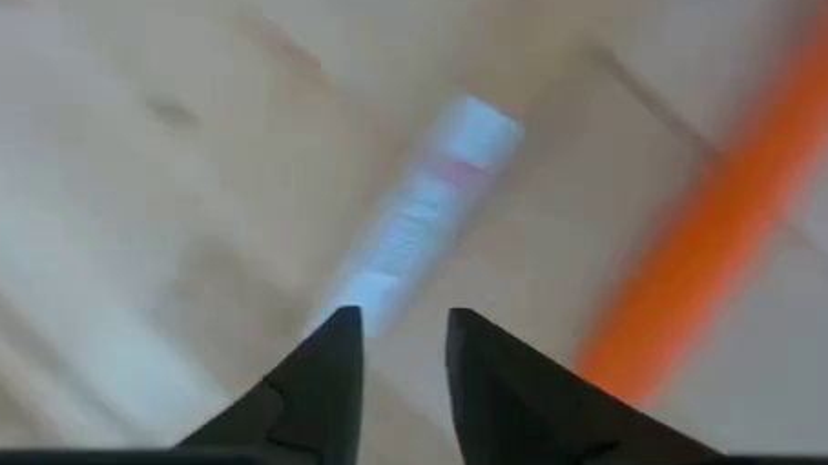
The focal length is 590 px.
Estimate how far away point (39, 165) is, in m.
0.162
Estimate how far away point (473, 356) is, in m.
0.087
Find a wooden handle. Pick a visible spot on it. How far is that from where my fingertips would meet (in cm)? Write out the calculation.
Where the fingertips would meet: at (410, 334), depth ≈ 10.9 cm
Wooden handle: at (681, 285), depth ≈ 12.9 cm
Ahead = object depth − fingertip depth = 12.9 − 10.9 = 2.0 cm
Right of the fingertips ≈ 6.1 cm
Down from the fingertips ≈ -0.7 cm
Distance = √(ahead² + right² + down²) = √(2.0² + 6.1² + (-0.7)²) = 6.5 cm
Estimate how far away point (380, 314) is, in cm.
15.0
